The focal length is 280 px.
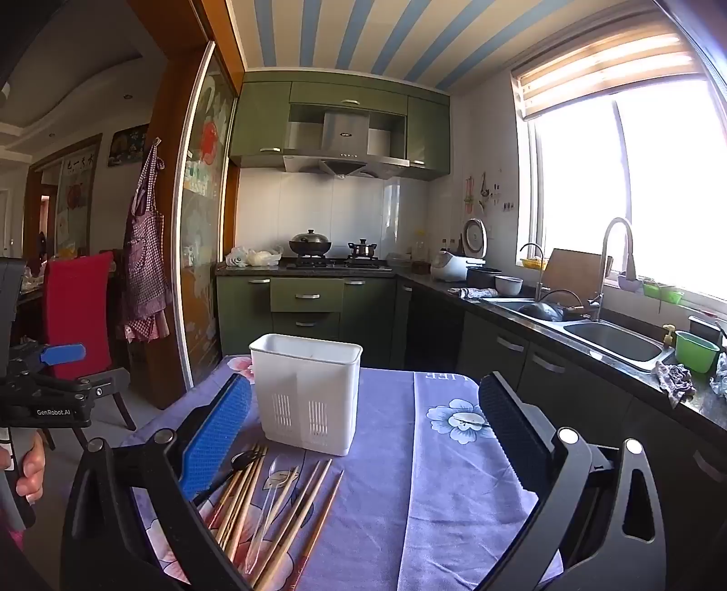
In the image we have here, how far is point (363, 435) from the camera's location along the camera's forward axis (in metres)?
0.409

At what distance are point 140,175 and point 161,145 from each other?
194 mm

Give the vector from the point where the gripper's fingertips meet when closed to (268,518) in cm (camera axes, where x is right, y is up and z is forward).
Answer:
(-10.6, -21.0, 10.3)

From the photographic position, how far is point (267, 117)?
5.566ft

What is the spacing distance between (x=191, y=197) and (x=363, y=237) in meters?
1.507

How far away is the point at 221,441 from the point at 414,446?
375 mm

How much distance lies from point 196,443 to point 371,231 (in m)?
2.474

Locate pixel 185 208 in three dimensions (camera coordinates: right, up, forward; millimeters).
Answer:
(-933, 483, 1217)

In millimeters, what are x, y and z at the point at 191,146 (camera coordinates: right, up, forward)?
(-921, 833, 1142)

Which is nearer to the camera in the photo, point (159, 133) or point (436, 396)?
point (436, 396)

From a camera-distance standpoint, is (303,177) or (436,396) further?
(303,177)

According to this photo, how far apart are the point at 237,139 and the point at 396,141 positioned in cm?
129.9

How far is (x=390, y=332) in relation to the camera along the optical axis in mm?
2047

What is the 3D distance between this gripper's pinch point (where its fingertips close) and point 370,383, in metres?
0.477

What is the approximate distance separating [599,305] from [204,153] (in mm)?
2158

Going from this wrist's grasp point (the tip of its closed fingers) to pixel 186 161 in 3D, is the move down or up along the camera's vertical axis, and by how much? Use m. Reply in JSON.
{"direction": "up", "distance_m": 0.760}

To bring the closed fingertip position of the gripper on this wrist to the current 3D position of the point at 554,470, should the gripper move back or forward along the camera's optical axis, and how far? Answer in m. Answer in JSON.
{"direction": "back", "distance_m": 0.075}

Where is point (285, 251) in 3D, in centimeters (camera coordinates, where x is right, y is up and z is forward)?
(-65.1, 41.2, 230.3)

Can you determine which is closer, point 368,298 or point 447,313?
point 447,313

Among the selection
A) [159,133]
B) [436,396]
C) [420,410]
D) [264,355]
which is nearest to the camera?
[264,355]

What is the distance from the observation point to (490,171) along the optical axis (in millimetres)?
1665

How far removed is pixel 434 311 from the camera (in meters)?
1.427

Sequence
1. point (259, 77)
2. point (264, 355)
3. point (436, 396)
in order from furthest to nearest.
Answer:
1. point (259, 77)
2. point (436, 396)
3. point (264, 355)

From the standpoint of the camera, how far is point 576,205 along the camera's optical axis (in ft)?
3.677

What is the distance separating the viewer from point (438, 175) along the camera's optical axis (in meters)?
2.181

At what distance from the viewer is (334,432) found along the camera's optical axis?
0.346 metres

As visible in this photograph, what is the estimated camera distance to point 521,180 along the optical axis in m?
1.410
